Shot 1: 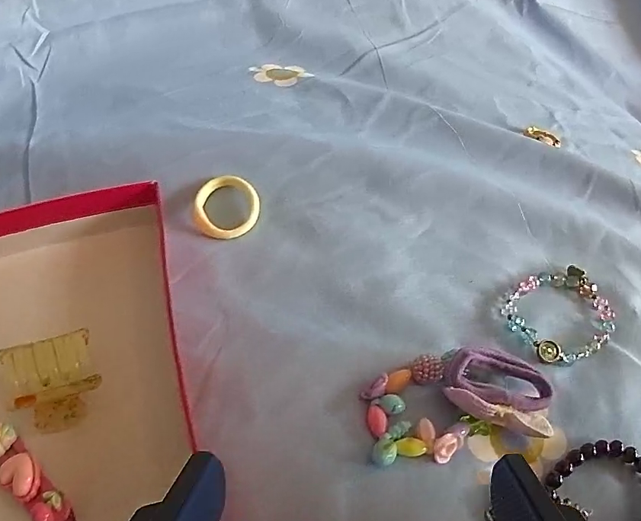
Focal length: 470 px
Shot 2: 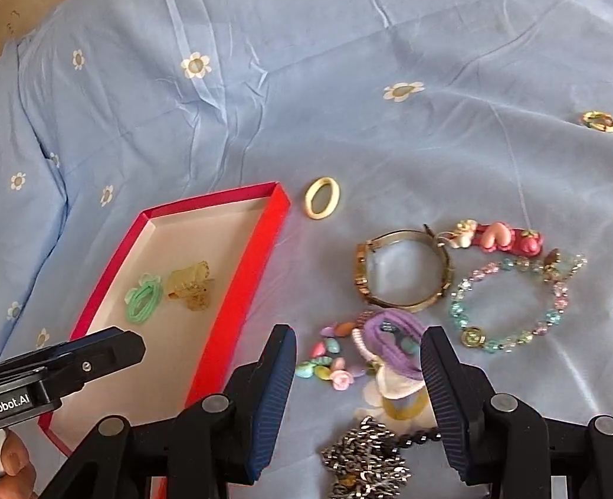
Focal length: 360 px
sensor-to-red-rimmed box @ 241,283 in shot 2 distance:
26.7 cm
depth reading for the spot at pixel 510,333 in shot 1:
21.2 cm
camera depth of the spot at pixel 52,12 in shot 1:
32.9 cm
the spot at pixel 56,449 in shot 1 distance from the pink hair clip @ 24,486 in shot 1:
2.4 cm
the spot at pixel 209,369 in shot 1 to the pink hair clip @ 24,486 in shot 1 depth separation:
5.7 cm
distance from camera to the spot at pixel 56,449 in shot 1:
15.7 cm
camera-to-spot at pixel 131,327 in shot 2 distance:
33.1 cm
